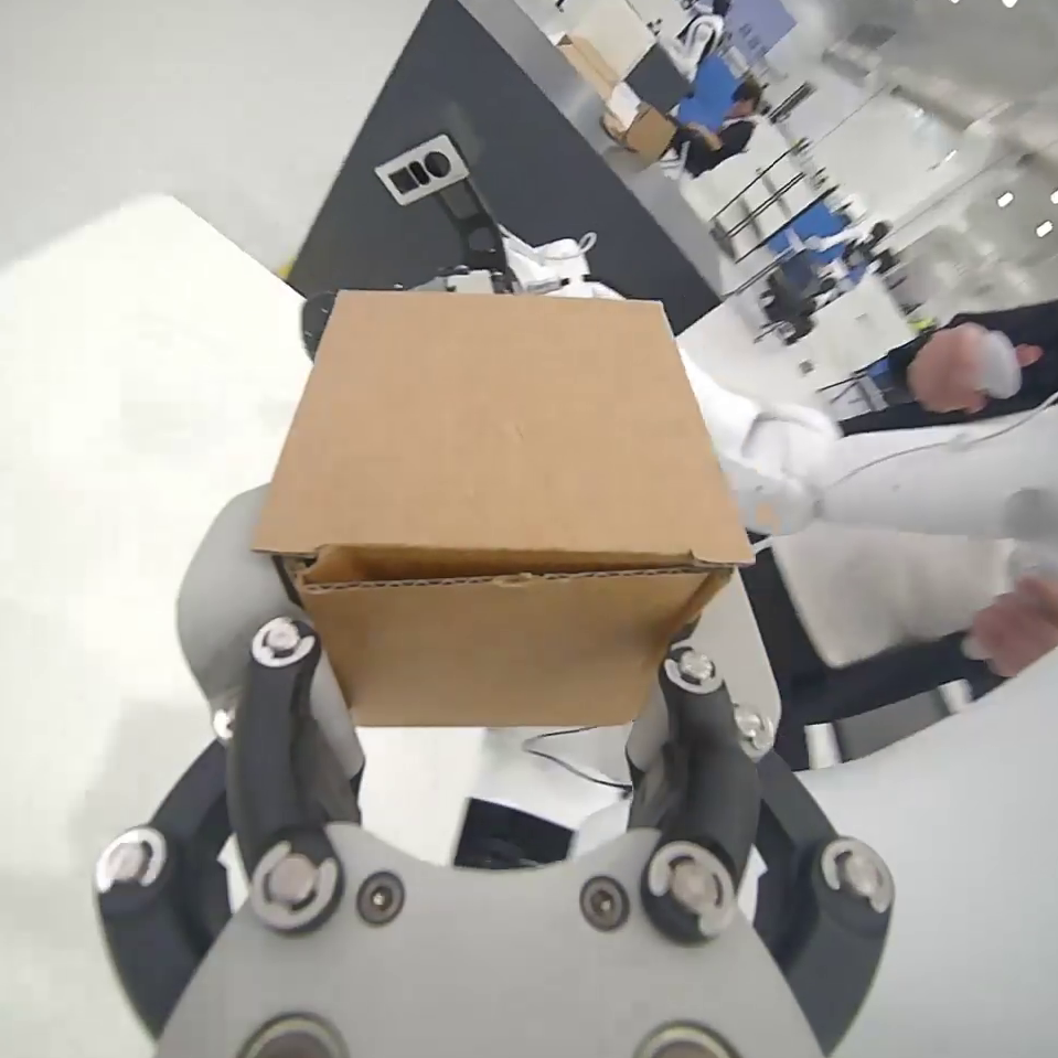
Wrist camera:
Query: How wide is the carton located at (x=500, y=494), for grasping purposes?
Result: 8.4 cm
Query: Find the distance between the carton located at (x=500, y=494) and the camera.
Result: 9.5 cm
